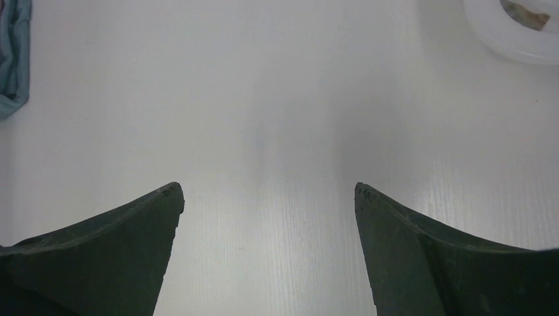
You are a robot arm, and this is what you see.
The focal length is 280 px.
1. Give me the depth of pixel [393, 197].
About 23.8 centimetres from the camera.
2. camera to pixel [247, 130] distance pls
29.7 centimetres.
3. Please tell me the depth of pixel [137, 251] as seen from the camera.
10.4 centimetres from the camera.
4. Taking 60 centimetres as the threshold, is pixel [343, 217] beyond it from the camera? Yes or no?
No
